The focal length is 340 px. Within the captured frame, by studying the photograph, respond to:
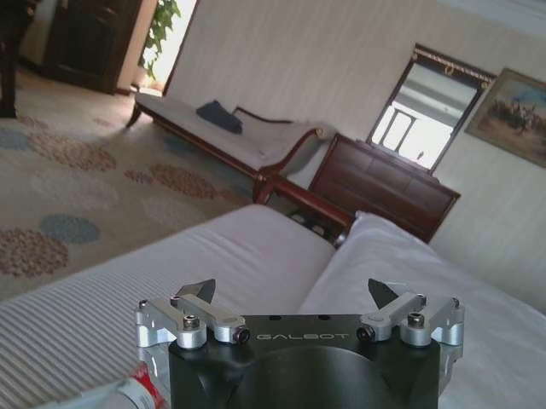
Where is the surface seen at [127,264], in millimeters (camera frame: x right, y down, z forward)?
(-342, 125, 775)

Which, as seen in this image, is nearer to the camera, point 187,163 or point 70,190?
point 70,190

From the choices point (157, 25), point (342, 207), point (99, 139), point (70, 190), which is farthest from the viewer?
point (157, 25)

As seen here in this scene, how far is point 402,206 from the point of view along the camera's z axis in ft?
9.48

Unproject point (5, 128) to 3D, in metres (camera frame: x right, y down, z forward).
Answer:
(-1.708, -0.522, 2.104)

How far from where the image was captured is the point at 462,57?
2.96 meters

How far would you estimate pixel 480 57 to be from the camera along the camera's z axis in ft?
9.59

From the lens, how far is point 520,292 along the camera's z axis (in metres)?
3.10

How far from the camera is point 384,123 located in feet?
10.54

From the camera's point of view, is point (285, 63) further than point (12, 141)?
Yes

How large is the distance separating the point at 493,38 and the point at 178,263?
10.958ft

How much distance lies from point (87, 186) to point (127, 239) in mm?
533

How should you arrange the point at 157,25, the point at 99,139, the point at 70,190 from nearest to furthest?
the point at 70,190 < the point at 99,139 < the point at 157,25

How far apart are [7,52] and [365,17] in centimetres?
286.0

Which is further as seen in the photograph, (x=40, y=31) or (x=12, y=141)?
(x=40, y=31)

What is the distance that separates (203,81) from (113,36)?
3.946 ft

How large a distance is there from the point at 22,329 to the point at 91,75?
13.652 ft

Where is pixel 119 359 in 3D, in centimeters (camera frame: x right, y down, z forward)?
(-25.1, 23.9, 53.7)

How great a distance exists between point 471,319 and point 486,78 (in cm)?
277.9

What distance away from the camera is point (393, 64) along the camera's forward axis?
10.310ft

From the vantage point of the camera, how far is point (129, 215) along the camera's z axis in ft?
6.07

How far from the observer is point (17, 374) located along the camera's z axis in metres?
0.45

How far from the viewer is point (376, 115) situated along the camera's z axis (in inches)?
128.15
